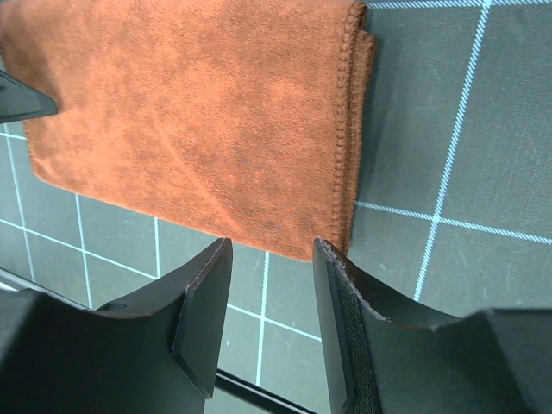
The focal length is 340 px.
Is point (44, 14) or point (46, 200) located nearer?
point (44, 14)

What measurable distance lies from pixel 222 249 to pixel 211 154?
4.61 inches

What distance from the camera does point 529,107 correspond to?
15.9 cm

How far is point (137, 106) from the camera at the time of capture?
24.4 centimetres

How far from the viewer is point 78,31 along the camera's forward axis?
248 mm

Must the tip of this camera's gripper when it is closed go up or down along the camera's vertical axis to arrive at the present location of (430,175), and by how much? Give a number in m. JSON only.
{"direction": "up", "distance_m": 0.035}

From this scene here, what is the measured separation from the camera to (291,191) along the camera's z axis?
21.0cm

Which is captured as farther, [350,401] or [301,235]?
[301,235]

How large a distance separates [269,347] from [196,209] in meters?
0.127

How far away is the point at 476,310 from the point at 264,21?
0.210 m

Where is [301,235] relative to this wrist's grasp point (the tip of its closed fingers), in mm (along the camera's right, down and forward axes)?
(18, 0, 66)

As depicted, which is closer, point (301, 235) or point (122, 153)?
point (301, 235)

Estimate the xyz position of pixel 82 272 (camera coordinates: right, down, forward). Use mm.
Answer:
(-211, 72, 362)

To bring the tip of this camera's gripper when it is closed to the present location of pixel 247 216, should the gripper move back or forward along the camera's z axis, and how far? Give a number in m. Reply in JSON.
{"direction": "forward", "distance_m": 0.078}

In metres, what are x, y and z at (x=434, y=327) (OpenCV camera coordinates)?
(0.020, 0.016, 0.043)

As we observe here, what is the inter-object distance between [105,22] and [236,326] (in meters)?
0.250

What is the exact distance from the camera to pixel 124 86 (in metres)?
0.245

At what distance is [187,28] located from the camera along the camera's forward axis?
21.1 centimetres

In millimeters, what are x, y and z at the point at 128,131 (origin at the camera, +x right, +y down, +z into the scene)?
(-113, -57, 255)

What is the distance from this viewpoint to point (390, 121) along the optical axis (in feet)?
0.617

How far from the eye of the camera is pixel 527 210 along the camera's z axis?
0.560 ft

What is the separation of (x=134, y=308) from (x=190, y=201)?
181mm

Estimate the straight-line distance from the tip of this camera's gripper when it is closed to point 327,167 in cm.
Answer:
6.8

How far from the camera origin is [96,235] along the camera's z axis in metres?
0.335

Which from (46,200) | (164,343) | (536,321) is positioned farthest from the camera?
(46,200)

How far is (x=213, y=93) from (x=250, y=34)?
0.043m

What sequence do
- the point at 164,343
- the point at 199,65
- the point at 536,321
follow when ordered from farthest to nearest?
the point at 199,65, the point at 164,343, the point at 536,321
